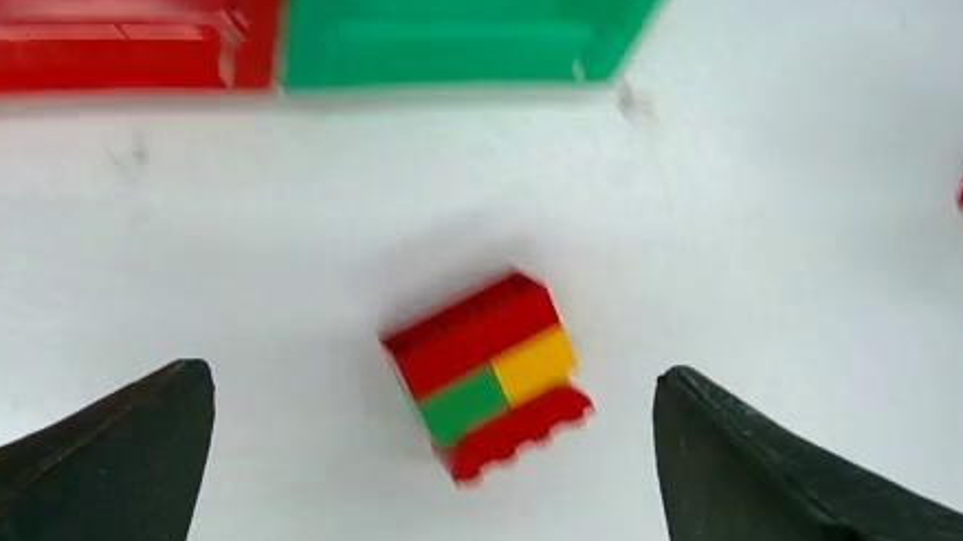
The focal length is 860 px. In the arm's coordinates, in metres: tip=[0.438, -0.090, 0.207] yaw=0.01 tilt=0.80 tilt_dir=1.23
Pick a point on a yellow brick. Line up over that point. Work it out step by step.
Yellow brick: pixel (537, 363)
Where the gripper would land: (276, 261)
Error right in the picture ≈ 0.093 m
Error up in the picture ≈ -0.039 m
Picture right, in the arm's axes = (cos(yaw), sin(yaw)) = (cos(0.01), sin(0.01)) = (1.000, 0.010)
Picture up, in the arm's axes = (-sin(yaw), cos(yaw)) = (-0.010, 1.000)
Move = error right × picture right + error up × picture up = 0.093 × (1.000, 0.010) + (-0.039) × (-0.010, 1.000) = (0.093, -0.038) m
Goal = tip + move = (0.438, -0.090) + (0.093, -0.038) = (0.531, -0.128) m
Length of the move = √(0.093² + (-0.038)²) = 0.100 m
Lined up to begin with (within 0.02 m)? 0.100 ≥ 0.02, so no
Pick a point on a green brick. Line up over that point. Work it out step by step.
Green brick: pixel (473, 401)
Where the gripper would land: (276, 261)
Error right in the picture ≈ 0.067 m
Error up in the picture ≈ -0.052 m
Picture right, in the arm's axes = (cos(yaw), sin(yaw)) = (cos(0.01), sin(0.01)) = (1.000, 0.010)
Picture up, in the arm's axes = (-sin(yaw), cos(yaw)) = (-0.010, 1.000)
Move = error right × picture right + error up × picture up = 0.067 × (1.000, 0.010) + (-0.052) × (-0.010, 1.000) = (0.068, -0.051) m
Goal = tip + move = (0.438, -0.090) + (0.068, -0.051) = (0.506, -0.141) m
Length of the move = √(0.068² + (-0.051)²) = 0.085 m
Lined up to begin with (within 0.02 m)? 0.085 ≥ 0.02, so no
